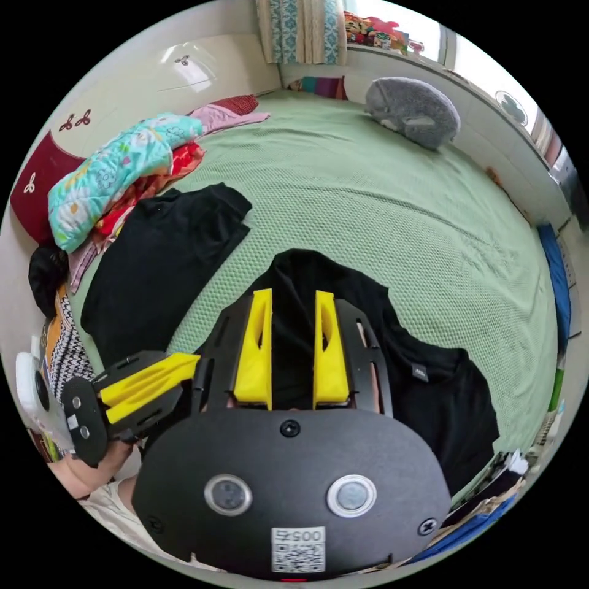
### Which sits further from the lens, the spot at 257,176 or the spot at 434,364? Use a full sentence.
Of the spot at 434,364 and the spot at 257,176, the camera is farther from the spot at 257,176.

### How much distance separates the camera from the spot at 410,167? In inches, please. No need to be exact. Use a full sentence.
In this image, the depth of the spot at 410,167 is roughly 13 in.

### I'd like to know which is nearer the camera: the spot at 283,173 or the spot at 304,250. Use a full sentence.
Out of the spot at 283,173 and the spot at 304,250, closest to the camera is the spot at 304,250.

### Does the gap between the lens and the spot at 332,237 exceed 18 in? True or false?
false

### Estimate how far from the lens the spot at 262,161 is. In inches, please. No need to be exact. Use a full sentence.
The camera sees the spot at 262,161 at a depth of 13 in.

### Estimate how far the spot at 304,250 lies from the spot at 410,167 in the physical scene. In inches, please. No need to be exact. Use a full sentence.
The segment joining the spot at 410,167 and the spot at 304,250 has a length of 18 in.

